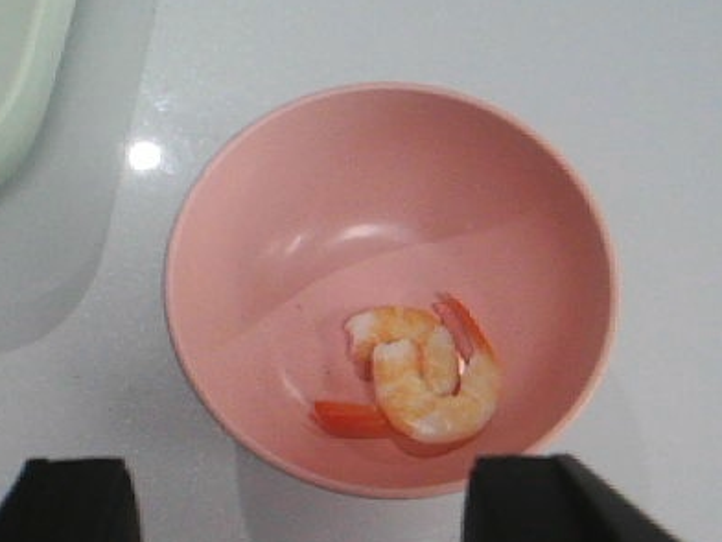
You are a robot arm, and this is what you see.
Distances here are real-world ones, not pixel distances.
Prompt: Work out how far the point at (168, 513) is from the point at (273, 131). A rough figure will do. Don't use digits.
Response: five inches

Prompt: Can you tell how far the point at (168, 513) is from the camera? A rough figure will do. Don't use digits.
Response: twelve inches

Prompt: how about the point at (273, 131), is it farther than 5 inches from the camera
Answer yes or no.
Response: yes

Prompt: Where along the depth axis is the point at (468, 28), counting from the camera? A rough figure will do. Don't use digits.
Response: fifteen inches

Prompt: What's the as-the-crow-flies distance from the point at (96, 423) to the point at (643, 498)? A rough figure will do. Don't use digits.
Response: seven inches

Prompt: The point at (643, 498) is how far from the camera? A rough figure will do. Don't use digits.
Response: twelve inches

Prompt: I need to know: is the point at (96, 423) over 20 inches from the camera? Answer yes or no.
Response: no

